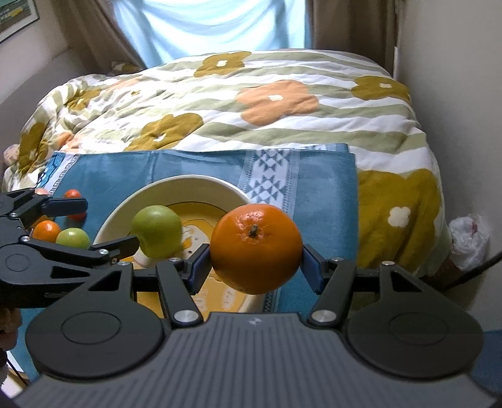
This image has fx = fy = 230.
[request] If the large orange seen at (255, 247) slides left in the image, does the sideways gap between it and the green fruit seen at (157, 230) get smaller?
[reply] yes
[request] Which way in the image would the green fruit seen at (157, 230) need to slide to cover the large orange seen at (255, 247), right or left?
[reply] right
